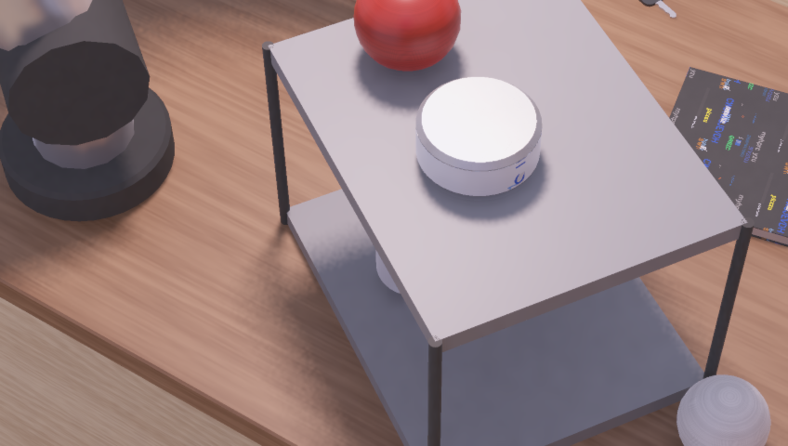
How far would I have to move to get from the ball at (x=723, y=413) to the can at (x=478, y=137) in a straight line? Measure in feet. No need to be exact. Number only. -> 1
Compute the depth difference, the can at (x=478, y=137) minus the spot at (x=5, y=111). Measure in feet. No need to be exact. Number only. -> -1
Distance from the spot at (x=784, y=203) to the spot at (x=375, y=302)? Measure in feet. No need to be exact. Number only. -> 1
